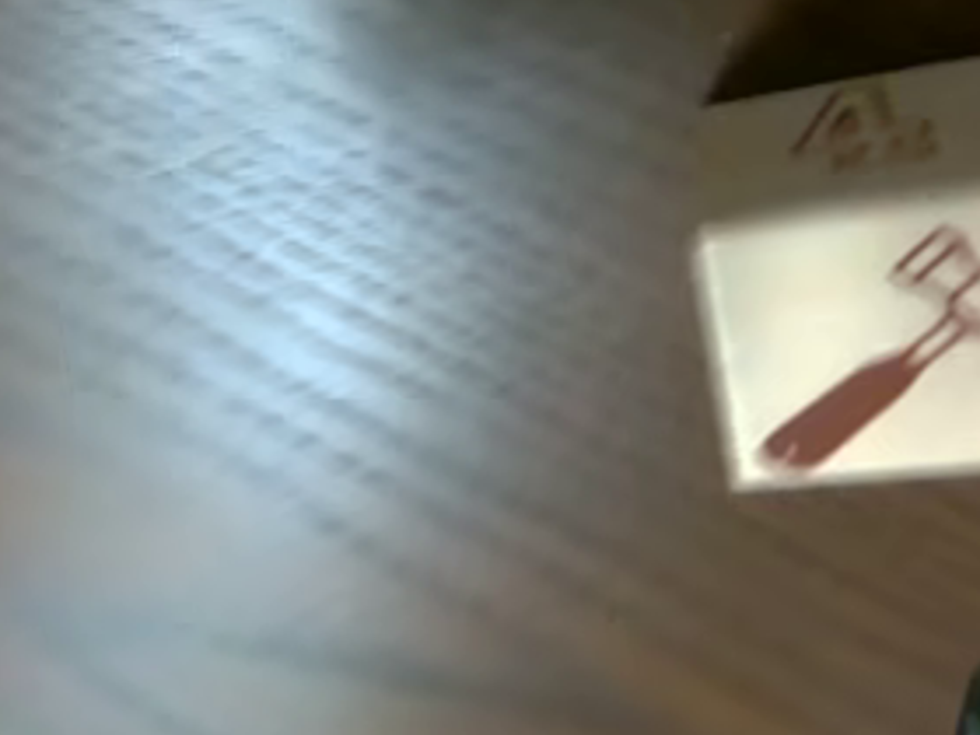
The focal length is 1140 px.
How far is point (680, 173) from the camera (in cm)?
12.7
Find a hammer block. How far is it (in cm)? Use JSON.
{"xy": [890, 253], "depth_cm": 9.6}
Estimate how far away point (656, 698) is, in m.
0.174
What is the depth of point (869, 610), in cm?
15.5
